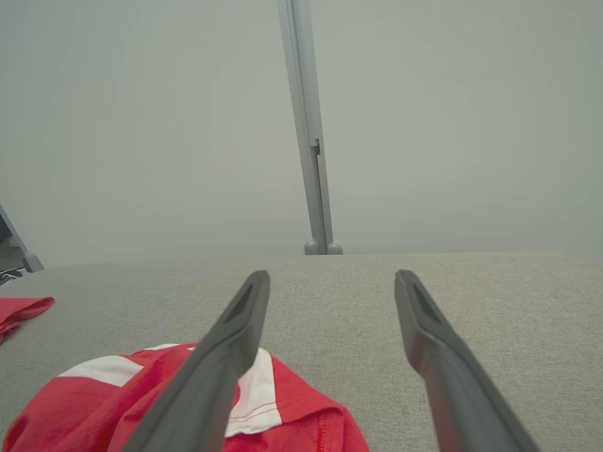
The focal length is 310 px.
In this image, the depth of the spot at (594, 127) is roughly 0.57 m.
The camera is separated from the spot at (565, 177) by 0.61 m.
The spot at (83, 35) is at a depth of 0.75 m.
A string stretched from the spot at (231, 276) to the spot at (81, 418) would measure 0.27 m.
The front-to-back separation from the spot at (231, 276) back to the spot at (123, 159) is 0.39 m.
